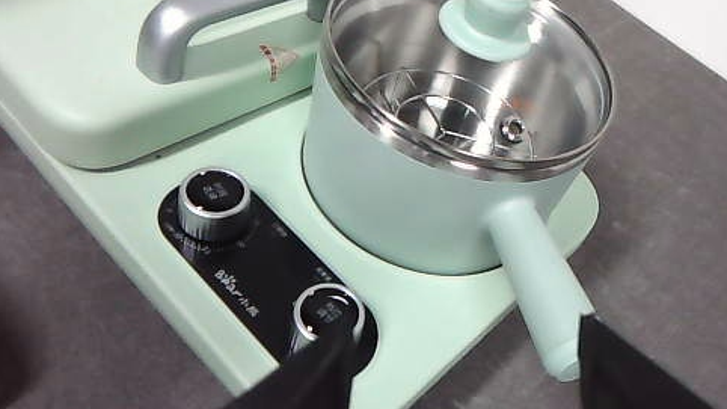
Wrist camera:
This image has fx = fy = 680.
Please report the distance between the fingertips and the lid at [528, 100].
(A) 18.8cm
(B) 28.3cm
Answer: (B) 28.3cm
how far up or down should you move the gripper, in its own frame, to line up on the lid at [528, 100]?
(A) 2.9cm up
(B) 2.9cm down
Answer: (B) 2.9cm down
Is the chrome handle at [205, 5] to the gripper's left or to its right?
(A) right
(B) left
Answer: (B) left
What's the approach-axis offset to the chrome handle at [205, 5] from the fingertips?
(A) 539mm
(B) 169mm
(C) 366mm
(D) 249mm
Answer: (D) 249mm
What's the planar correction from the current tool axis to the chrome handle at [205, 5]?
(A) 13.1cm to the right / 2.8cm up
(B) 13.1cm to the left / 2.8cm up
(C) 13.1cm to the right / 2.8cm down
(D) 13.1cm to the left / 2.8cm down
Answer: (B) 13.1cm to the left / 2.8cm up
